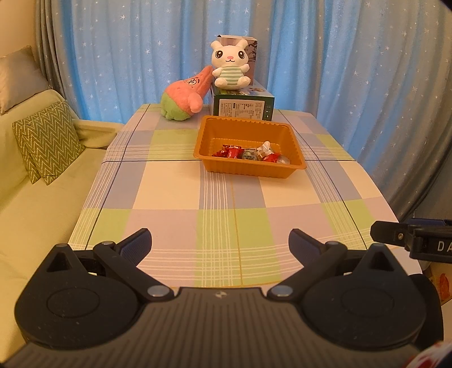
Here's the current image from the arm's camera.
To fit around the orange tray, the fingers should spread 27.1 centimetres.
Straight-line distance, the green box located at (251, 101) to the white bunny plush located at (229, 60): 15.4 centimetres.
